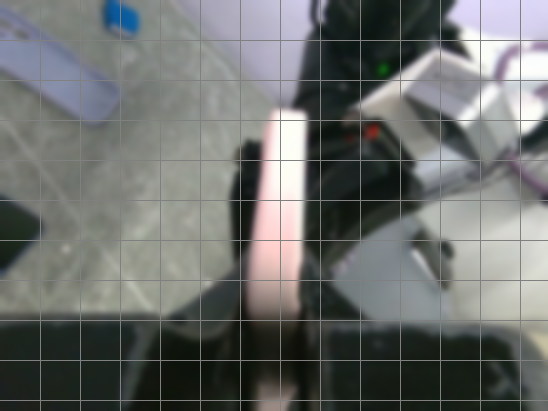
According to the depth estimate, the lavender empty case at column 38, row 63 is 17.1 inches from the camera.
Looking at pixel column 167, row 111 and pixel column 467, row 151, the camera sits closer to pixel column 467, row 151.
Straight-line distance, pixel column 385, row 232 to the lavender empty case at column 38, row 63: 27.2 inches.
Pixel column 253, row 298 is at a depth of 3.4 inches.
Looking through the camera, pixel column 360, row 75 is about 9.4 inches away.
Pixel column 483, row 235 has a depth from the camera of 44.2 inches.
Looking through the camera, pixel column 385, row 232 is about 32.6 inches away.
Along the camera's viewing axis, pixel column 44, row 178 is 15.2 inches out.
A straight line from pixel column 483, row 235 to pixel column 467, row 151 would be 43.9 inches long.
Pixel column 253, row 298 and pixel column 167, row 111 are 19.8 inches apart.
